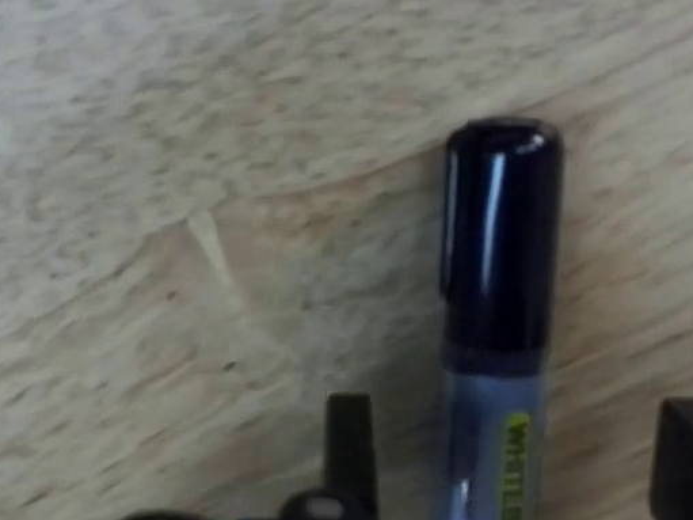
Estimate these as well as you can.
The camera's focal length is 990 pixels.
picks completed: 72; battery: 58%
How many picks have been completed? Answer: 72 picks
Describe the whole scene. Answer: A marker with a glossy dark cap and a greyish barrel with a yellow-green label rests on a light wooden surface with visible grain. Black parts that look like a gripper's show along the bottom and right edges. The rest of the surface is bare, and the image is a little blurry.
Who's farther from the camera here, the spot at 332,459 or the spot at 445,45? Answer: spot at 445,45
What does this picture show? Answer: A marker with a dark cap lies on a light wooden surface, with dark gripper parts at the edge of the view.
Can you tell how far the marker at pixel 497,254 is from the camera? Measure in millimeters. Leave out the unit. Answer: 155
